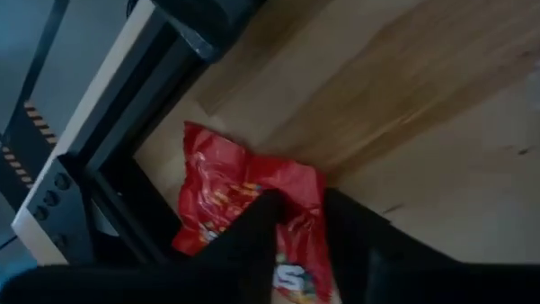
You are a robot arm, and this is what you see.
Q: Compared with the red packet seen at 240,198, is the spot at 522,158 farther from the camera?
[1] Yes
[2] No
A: [2] No
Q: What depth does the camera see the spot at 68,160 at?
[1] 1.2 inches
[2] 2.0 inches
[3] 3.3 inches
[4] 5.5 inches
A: [4] 5.5 inches
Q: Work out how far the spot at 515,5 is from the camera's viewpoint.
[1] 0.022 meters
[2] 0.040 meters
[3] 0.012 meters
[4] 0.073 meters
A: [4] 0.073 meters
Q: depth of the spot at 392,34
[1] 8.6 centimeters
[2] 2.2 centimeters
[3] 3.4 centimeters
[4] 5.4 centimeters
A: [1] 8.6 centimeters
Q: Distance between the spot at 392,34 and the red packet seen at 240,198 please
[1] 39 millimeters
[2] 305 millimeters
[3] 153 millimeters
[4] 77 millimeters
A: [4] 77 millimeters
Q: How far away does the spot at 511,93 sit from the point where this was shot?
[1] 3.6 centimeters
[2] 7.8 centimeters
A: [2] 7.8 centimeters
